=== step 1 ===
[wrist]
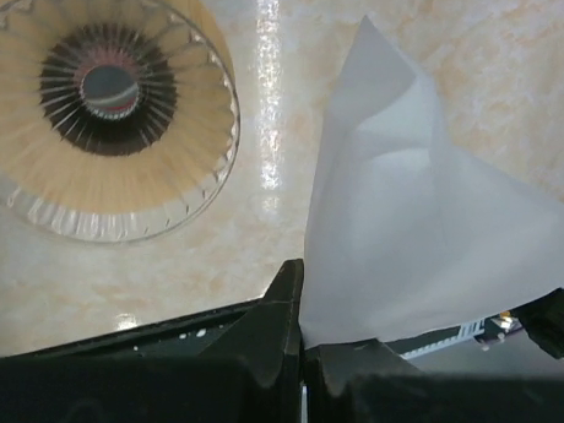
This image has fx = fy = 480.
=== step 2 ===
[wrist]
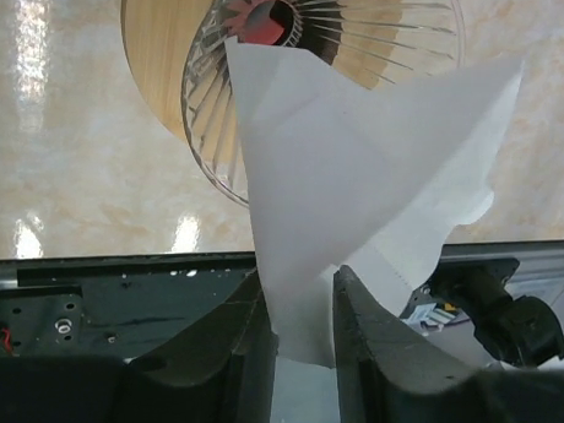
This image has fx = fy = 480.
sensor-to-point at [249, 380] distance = 79 millimeters.
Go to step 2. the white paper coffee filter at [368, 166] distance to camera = 144 millimeters.
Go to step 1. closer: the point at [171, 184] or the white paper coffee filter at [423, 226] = The white paper coffee filter at [423, 226].
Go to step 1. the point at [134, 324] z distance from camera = 449 millimeters.
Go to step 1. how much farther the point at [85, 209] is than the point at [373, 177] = 127 millimeters.
